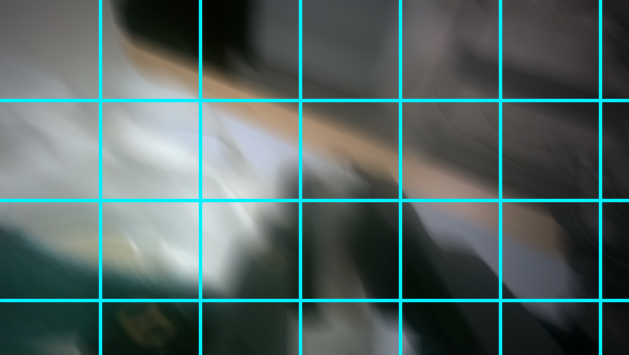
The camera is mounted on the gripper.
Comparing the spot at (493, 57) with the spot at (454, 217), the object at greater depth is the spot at (493, 57).
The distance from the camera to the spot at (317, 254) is 2.9 inches.
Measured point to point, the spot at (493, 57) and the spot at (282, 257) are 65.6 inches apart.
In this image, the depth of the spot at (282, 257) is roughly 2.6 inches.
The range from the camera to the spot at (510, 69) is 57.6 inches.
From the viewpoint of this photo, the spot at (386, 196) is 3.4 inches away.
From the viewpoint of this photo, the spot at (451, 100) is 76.2 inches away.
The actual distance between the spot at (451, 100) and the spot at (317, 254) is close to 80.8 inches.
